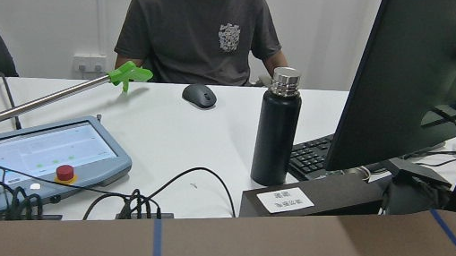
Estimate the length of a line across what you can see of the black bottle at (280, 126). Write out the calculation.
Actual size ≈ 6.4 cm
Edge pixels: (259, 123), (294, 129)
Size in pixels = √((294 - 259)² + (129 - 123)²) = 36 px
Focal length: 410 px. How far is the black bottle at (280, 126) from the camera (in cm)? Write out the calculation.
Distance from the camera = focal length · actual size / size in pixels = 410 · 6.4 / 36 = 72.9 cm
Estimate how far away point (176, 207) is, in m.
0.720
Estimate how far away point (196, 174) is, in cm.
81.2
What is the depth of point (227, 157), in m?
0.875
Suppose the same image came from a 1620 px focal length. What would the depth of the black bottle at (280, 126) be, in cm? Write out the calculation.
Distance from the camera = focal length · actual size / size in pixels = 1620 · 6.4 / 36 = 288.0 cm
